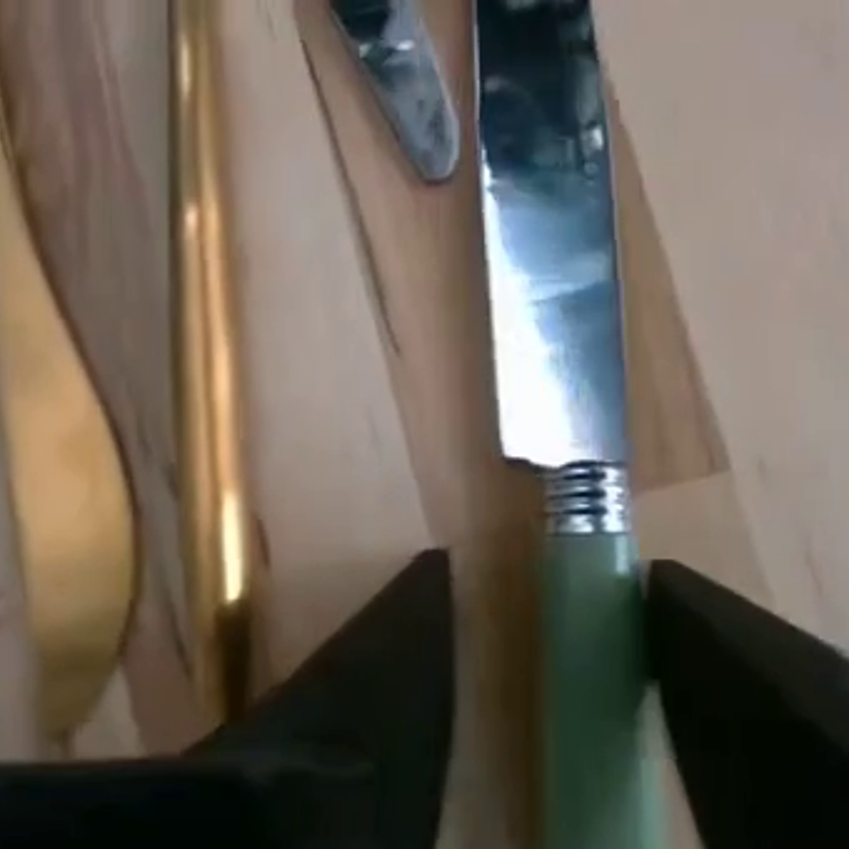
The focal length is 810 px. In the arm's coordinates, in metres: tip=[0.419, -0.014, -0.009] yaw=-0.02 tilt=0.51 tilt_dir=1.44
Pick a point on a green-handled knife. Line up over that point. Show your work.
Green-handled knife: pixel (555, 425)
Where the gripper would land: (572, 586)
Offset right in the picture: about -0.003 m
Offset up in the picture: about 0.020 m
Picture right, in the arm's axes = (cos(yaw), sin(yaw)) = (cos(-0.02), sin(-0.02)) = (1.000, -0.020)
Picture up, in the arm's axes = (-sin(yaw), cos(yaw)) = (0.020, 1.000)
Move = offset right * picture right + offset up * picture up = -0.003 * (1.000, -0.020) + 0.020 * (0.020, 1.000) = (-0.003, 0.020) m
Goal = tip + move = (0.419, -0.014) + (-0.003, 0.020) = (0.416, 0.006) m
Distance to move = sqrt((-0.003)^2 + 0.020^2) = 0.02022 m
Lined up already (within 0.02 m)? 0.02022 >= 0.02, so no
